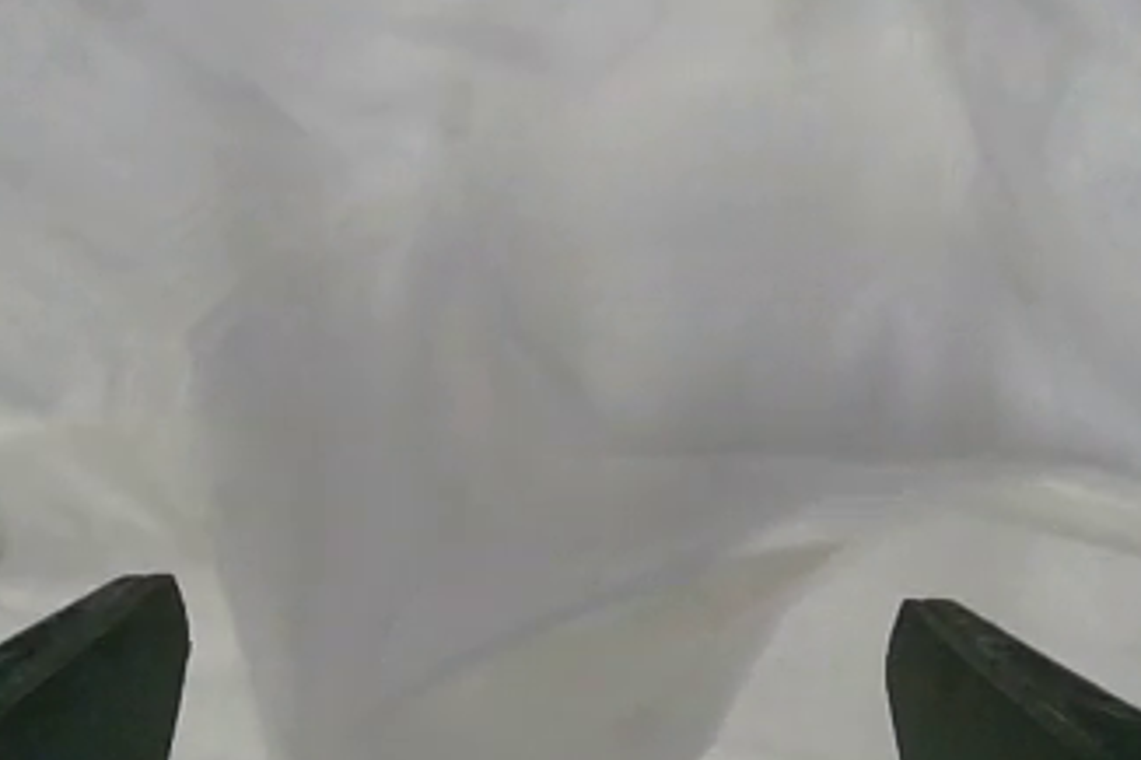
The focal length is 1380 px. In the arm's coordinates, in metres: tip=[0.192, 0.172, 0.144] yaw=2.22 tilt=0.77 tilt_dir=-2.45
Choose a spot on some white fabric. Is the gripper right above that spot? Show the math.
White fabric: pixel (561, 243)
Spot straight below the gripper: (567, 496)
Offset right in the image ≈ -0.002 m
Offset up in the image ≈ 0.050 m
Image right, in the arm's axes = (cos(yaw), sin(yaw)) = (cos(2.22), sin(2.22)) = (-0.605, 0.797)
Image up, in the arm's axes = (-sin(yaw), cos(yaw)) = (-0.797, -0.605)
Move = offset right × image right + offset up × image up = -0.002 × (-0.605, 0.797) + 0.050 × (-0.797, -0.605) = (-0.039, -0.032) m
Target = tip + move = (0.192, 0.172) + (-0.039, -0.032) = (0.153, 0.140) m
Length of the move = √((-0.039)² + (-0.032)²) = 0.050 m
Lined up (within 0.02 m)? 0.050 ≥ 0.02, so no
